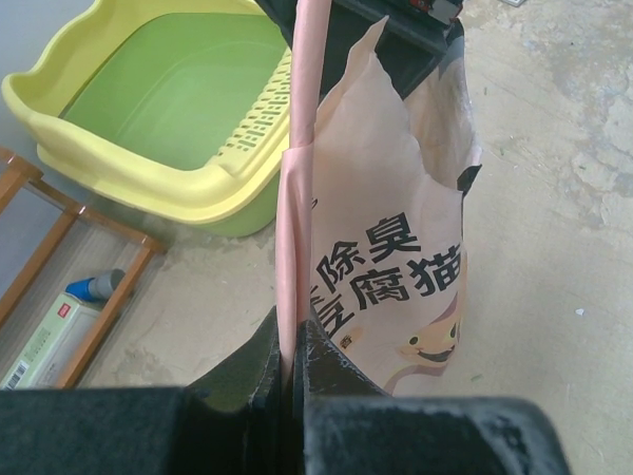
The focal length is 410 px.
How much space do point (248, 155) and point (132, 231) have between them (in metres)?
0.178

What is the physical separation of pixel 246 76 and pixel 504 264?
42.0 centimetres

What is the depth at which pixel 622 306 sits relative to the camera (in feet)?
1.007

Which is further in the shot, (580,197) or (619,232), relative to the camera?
(580,197)

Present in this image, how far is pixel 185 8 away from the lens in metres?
0.539

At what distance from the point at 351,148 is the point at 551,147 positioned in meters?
0.320

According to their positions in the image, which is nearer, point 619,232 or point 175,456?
point 175,456

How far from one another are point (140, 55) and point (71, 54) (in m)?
0.100

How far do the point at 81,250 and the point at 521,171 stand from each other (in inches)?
20.47

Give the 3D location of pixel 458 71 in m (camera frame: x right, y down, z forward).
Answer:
(0.058, -0.068, 0.168)

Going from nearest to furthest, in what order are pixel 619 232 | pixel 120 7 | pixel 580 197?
pixel 619 232 < pixel 580 197 < pixel 120 7

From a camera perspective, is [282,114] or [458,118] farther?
[282,114]

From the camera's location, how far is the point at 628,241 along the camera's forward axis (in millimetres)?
326

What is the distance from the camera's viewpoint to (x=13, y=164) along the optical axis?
0.357 m

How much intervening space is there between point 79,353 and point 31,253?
204 mm

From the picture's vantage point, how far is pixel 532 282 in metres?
0.336

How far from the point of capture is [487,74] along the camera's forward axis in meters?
0.446

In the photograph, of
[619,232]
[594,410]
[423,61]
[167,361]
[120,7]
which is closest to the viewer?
[423,61]

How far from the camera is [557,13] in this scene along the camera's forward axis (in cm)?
45.3

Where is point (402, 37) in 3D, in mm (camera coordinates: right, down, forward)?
(32, -74, 152)

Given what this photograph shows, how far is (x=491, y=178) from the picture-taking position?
38.9 cm

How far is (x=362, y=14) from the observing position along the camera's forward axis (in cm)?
15.0

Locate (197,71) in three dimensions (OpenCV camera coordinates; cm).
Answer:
(-17.4, -24.4, 60.3)
